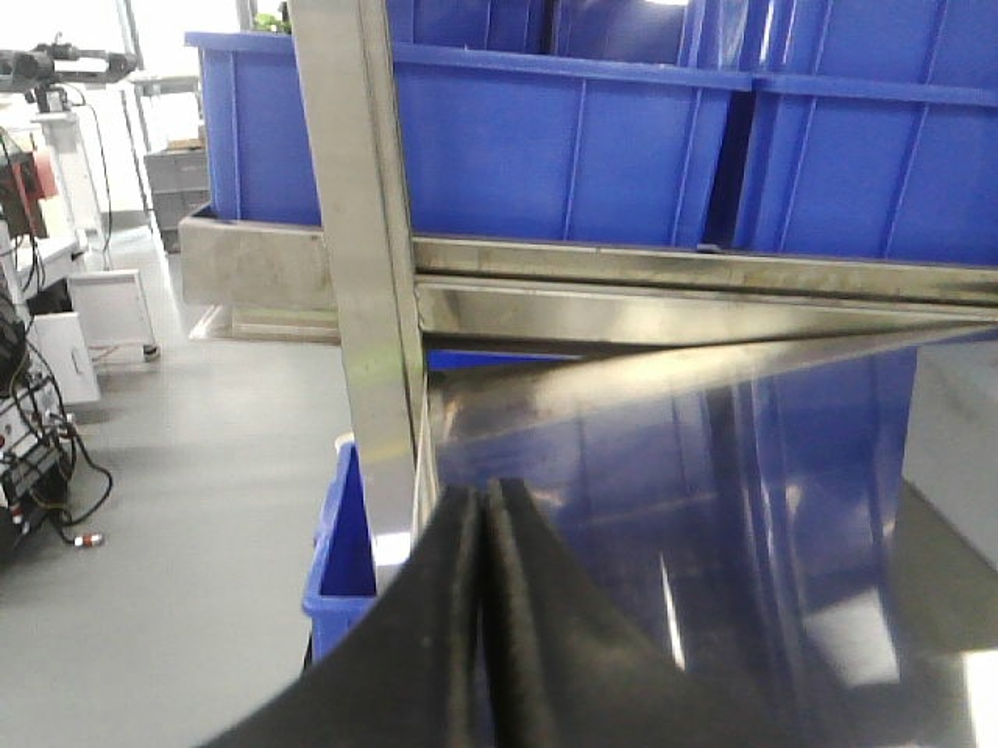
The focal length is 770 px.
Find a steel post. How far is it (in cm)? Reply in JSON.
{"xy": [365, 236], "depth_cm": 61.2}
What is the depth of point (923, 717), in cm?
27.4
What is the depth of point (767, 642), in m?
0.315
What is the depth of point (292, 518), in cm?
189.3
